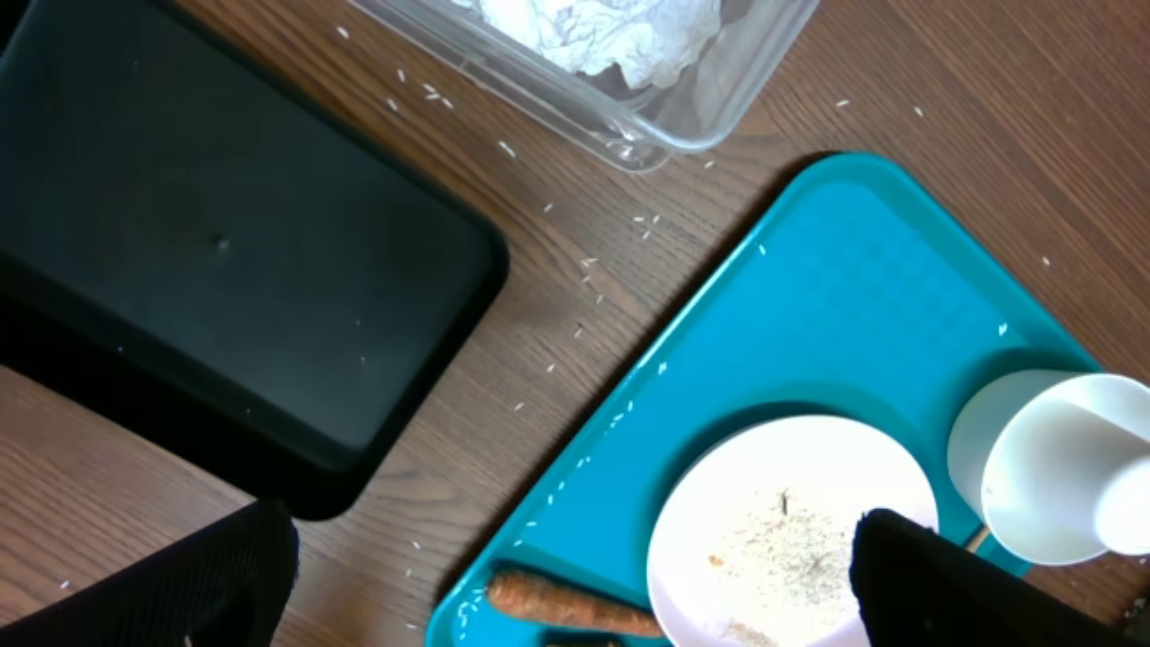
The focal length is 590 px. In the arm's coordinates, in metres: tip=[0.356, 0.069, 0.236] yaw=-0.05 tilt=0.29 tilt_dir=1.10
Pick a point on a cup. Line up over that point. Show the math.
Cup: pixel (1048, 452)
Where the gripper would land: (524, 300)
Error right in the image ≈ 0.285 m
Error up in the image ≈ -0.075 m
Image right, in the arm's axes = (cos(yaw), sin(yaw)) = (cos(-0.05), sin(-0.05)) = (0.999, -0.050)
Image up, in the arm's axes = (-sin(yaw), cos(yaw)) = (0.050, 0.999)
Move = error right × image right + error up × image up = 0.285 × (0.999, -0.050) + (-0.075) × (0.050, 0.999) = (0.281, -0.089) m
Goal = tip + move = (0.356, 0.069) + (0.281, -0.089) = (0.637, -0.020) m
Distance to move = √(0.281² + (-0.089)²) = 0.295 m
Lined up already (within 0.02 m)? 0.295 ≥ 0.02, so no
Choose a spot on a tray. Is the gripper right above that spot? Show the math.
Tray: pixel (859, 315)
Where the gripper would land: (524, 300)
Error right in the image ≈ 0.202 m
Error up in the image ≈ -0.008 m
Image right, in the arm's axes = (cos(yaw), sin(yaw)) = (cos(-0.05), sin(-0.05)) = (0.999, -0.050)
Image up, in the arm's axes = (-sin(yaw), cos(yaw)) = (0.050, 0.999)
Move = error right × image right + error up × image up = 0.202 × (0.999, -0.050) + (-0.008) × (0.050, 0.999) = (0.201, -0.018) m
Goal = tip + move = (0.356, 0.069) + (0.201, -0.018) = (0.557, 0.051) m
Distance to move = √(0.201² + (-0.018)²) = 0.202 m
Lined up (within 0.02 m)? 0.202 ≥ 0.02, so no
